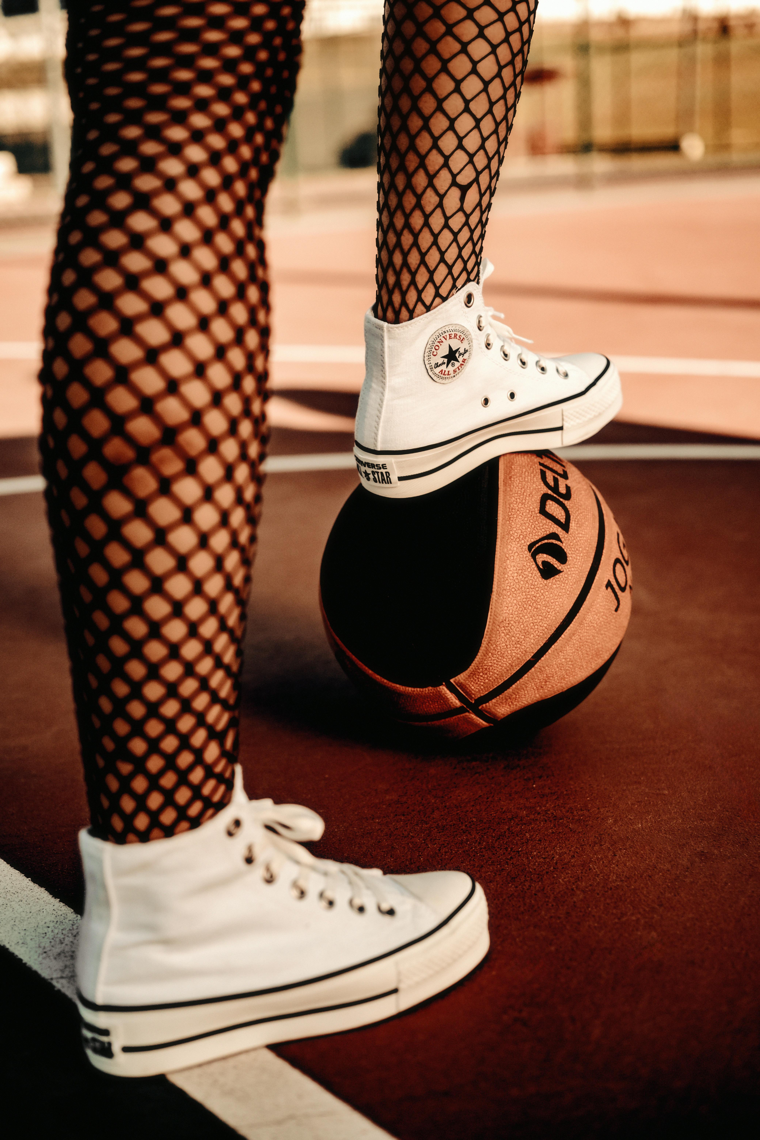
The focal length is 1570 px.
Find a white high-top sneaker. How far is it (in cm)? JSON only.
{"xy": [254, 942], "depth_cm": 95.6}
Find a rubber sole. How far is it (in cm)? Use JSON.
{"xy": [284, 1007], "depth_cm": 97.0}
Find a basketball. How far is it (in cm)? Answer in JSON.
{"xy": [480, 597], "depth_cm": 125.4}
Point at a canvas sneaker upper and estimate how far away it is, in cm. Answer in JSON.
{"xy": [458, 375], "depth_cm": 125.5}
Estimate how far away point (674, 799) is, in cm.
123.2
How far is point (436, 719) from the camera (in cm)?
128.2
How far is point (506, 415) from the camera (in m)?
1.283
